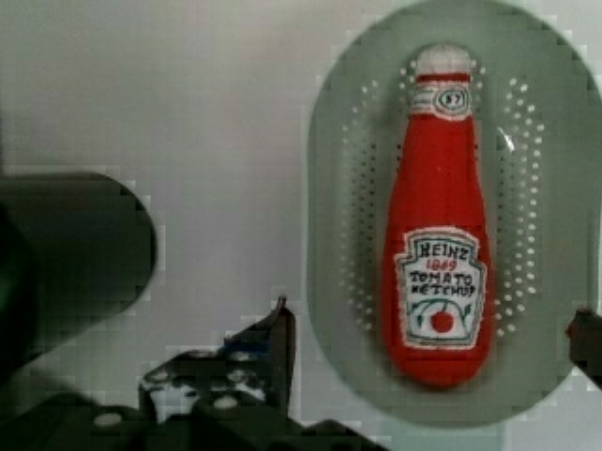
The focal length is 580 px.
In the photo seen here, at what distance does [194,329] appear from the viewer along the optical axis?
38.9 cm

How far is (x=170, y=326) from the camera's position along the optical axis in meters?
0.389

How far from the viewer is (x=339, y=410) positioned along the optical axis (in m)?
0.382

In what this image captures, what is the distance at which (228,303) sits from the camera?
0.388 meters

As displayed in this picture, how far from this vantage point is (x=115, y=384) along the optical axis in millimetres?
389

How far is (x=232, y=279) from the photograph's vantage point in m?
0.387

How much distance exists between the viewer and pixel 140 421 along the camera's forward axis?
3.80 inches

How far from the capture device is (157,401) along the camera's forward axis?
102 mm

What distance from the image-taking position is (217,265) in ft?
1.270
